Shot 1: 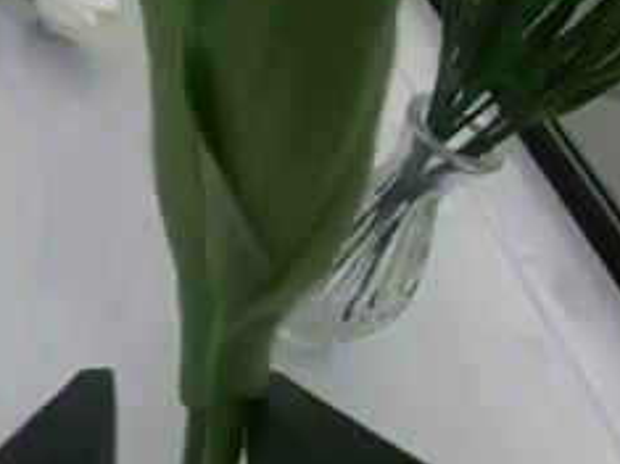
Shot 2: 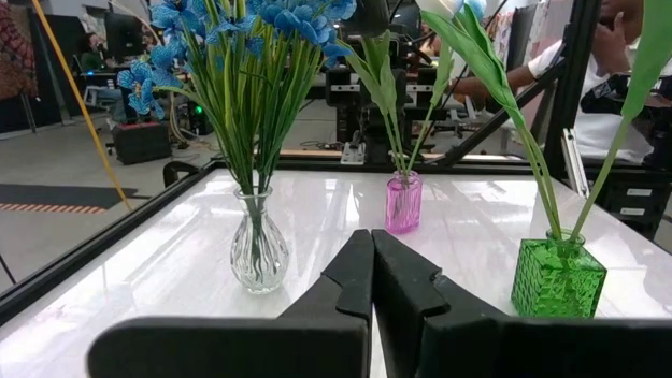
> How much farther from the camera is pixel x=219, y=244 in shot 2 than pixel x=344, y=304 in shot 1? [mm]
134 millimetres.
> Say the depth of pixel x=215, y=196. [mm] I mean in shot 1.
Approx. 89 millimetres.
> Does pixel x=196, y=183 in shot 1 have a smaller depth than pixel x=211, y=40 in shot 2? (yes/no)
Yes.
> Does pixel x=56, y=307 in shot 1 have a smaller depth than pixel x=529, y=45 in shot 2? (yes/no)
Yes.
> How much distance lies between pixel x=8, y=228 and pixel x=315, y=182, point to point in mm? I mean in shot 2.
Approx. 2668 millimetres.
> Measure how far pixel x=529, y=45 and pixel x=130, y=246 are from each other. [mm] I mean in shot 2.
Approx. 5706 millimetres.
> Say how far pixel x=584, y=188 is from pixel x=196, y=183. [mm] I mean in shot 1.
Approx. 490 millimetres.
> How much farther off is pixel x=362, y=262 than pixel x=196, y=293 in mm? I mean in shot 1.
Approx. 237 millimetres.
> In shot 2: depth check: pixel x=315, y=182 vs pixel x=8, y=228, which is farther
Pixel x=8, y=228.
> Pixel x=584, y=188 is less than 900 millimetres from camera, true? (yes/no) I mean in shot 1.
Yes.
